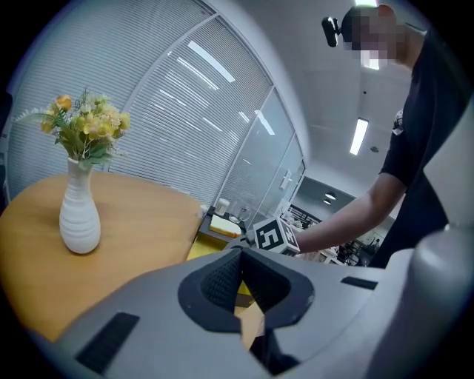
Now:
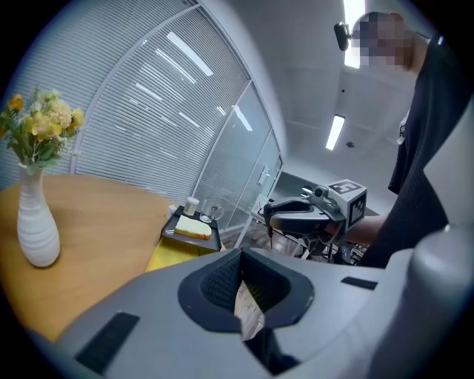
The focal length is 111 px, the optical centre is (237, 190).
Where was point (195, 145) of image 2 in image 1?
[222, 150]
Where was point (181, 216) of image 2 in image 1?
[214, 215]
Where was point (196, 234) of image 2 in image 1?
[228, 232]
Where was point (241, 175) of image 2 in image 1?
[263, 179]
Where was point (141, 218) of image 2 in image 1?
[174, 215]
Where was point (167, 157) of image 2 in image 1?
[195, 160]
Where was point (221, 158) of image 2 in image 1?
[245, 162]
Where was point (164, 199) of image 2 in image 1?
[194, 199]
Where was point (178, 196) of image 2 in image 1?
[204, 197]
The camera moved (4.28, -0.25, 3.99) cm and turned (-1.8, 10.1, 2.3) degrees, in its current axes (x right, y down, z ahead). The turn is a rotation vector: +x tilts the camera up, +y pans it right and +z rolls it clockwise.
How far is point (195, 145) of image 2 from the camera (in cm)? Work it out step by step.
Same point in image 1: (222, 150)
Lens distortion: small
Without the rotation = (222, 150) rotated by (1.8, -10.1, -2.3) degrees = (199, 145)
Disparity in x = 199 − 195 = 4 px, too small to triangulate
Depth ≈ 101.2 cm
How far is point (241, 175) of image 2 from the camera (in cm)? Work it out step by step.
Same point in image 1: (263, 179)
Lens distortion: small
Without the rotation = (263, 179) rotated by (1.8, -10.1, -2.3) degrees = (243, 175)
Disparity in x = 243 − 241 = 2 px, too small to triangulate
Depth ≈ 187.7 cm
